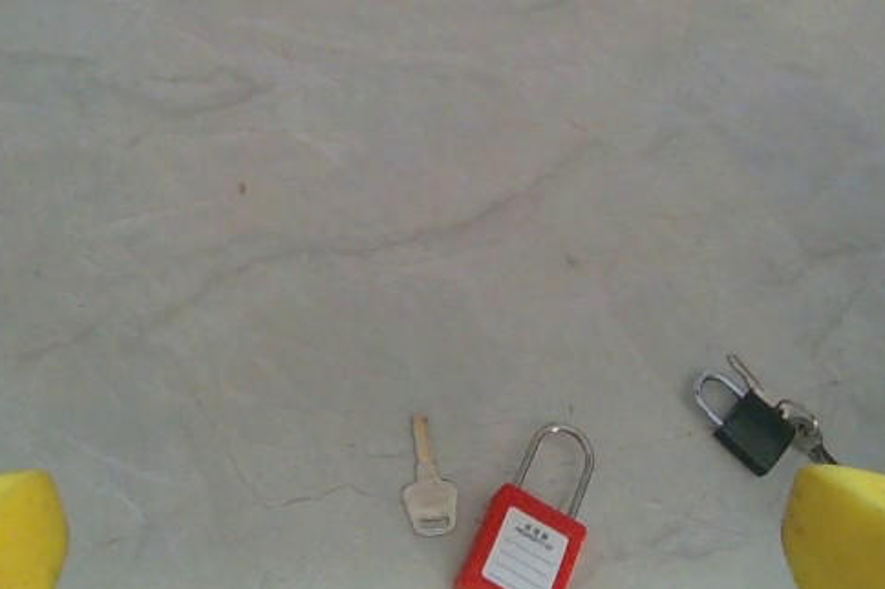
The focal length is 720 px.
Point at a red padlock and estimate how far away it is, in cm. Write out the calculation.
Pixel: (523, 553)
Edges: (488, 504), (582, 545)
Size in pixels = sqrt((582 - 488)**2 + (545 - 504)**2) = 103 px
Physical size ~ 4.1 cm
Distance = focal length * physical size / size in pixels = 720 * 4.1 / 103 = 28.7 cm
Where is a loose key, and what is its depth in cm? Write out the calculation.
Pixel: (428, 481)
Edges: (429, 425), (429, 535)
Size in pixels = 535 - 425 = 110 px
Physical size ~ 4.7 cm
Distance = focal length * physical size / size in pixels = 720 * 4.7 / 110 = 30.8 cm
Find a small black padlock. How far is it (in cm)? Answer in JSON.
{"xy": [752, 428], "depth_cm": 34.1}
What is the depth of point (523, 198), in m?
0.409
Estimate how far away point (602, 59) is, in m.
0.486
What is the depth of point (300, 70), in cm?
43.3
